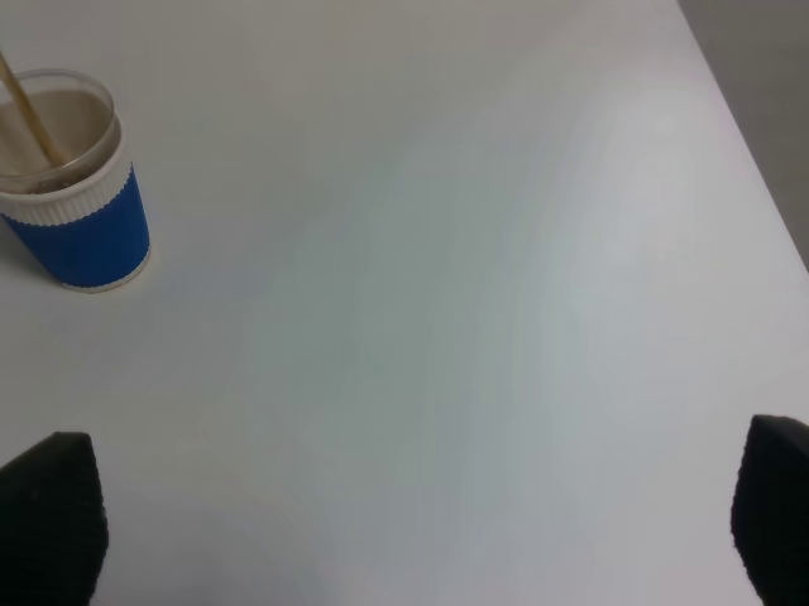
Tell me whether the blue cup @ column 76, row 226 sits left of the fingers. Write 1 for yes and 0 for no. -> 1
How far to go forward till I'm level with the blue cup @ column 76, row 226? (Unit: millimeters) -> Around 254 millimeters.
